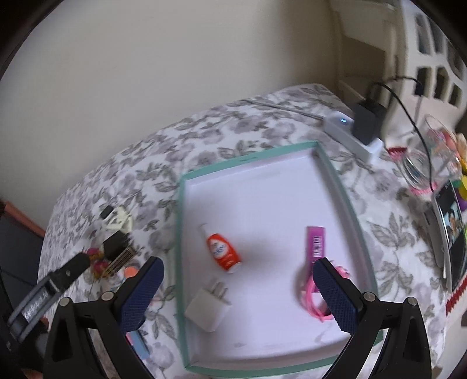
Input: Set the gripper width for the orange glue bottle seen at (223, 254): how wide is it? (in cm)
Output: 2.6 cm.
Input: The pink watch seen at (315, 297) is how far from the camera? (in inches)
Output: 6.8 in.
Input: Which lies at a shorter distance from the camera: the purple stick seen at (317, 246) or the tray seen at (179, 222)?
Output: The purple stick.
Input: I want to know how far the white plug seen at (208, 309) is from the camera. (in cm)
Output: 17.6 cm.
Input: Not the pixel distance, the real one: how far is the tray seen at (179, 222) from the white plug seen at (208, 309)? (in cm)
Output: 12.9 cm.
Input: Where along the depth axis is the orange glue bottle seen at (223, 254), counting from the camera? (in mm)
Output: 211 mm.
